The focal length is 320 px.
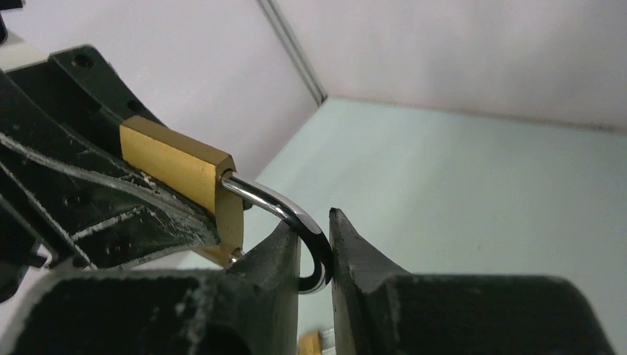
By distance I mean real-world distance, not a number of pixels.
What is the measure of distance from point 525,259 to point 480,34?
337 millimetres

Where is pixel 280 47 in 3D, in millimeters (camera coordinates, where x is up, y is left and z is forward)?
(336, 91, 813)

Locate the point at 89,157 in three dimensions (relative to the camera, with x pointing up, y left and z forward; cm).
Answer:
(0.9, 9.2, 12.8)

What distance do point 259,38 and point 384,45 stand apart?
31.6 cm

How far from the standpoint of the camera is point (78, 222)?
13.9 cm

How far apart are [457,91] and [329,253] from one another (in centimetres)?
57.7

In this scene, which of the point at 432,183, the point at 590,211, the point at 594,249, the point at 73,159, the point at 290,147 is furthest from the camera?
the point at 290,147

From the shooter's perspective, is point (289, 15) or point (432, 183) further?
point (289, 15)

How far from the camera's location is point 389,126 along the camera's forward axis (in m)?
0.686

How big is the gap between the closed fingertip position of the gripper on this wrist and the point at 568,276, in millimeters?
382

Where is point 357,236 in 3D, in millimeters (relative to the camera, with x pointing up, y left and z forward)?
(-19, -14, 107)

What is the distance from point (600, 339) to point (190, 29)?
76.8 cm

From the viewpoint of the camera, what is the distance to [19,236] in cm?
20.1

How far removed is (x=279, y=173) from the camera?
76.1 cm

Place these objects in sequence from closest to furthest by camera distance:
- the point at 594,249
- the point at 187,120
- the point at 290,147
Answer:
the point at 594,249 → the point at 187,120 → the point at 290,147

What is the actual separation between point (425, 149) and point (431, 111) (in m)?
0.110

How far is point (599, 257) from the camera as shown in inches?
14.48

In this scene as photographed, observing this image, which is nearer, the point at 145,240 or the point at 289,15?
the point at 145,240

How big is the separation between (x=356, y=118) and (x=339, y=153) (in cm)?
11.1

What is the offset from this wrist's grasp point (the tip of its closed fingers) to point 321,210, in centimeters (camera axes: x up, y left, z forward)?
(-4.4, -1.1, 47.1)

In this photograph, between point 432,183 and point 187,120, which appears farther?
point 187,120

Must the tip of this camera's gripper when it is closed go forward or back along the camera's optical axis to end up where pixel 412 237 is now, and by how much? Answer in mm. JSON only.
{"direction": "forward", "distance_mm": 344}

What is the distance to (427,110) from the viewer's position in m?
0.665

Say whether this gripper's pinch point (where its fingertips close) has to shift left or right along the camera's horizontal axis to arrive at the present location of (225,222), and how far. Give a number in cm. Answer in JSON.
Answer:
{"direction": "left", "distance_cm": 3.5}

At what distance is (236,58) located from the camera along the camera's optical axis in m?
0.746

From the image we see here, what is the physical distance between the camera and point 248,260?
8.6 cm

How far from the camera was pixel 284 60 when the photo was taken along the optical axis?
831 mm
